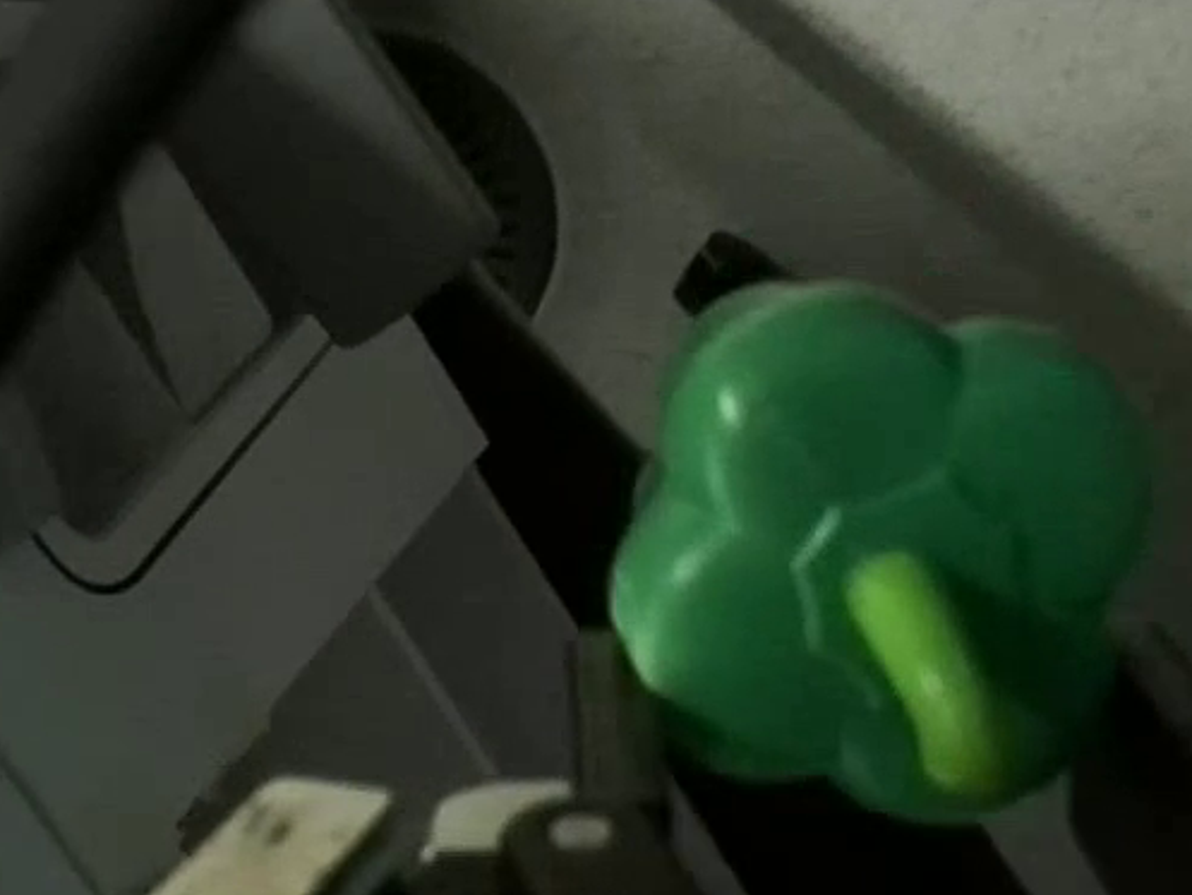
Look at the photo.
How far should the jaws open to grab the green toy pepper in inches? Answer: 1.6 inches
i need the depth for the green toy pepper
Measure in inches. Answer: 5.8 inches
